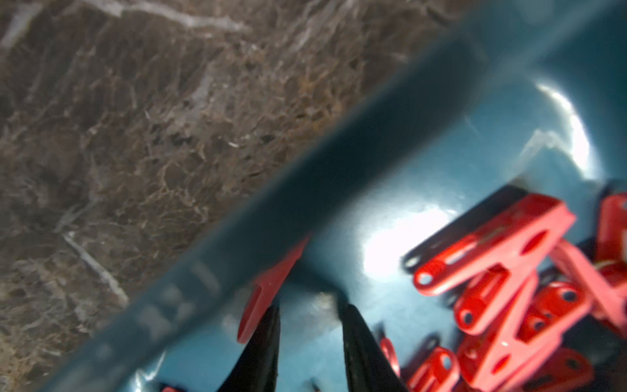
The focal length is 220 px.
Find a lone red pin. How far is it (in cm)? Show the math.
Position in the image: (267, 288)
Endpoints: (255, 279), (277, 292)
Size in the image = √((277 - 255)² + (292 - 279)²) = 26 px
Actual size ≈ 1.1 cm
Distance = focal length × actual size / size in the image = 220 × 1.1 / 26 = 9.3 cm
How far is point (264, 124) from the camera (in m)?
0.081
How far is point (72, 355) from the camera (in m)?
0.106
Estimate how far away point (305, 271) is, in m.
0.093
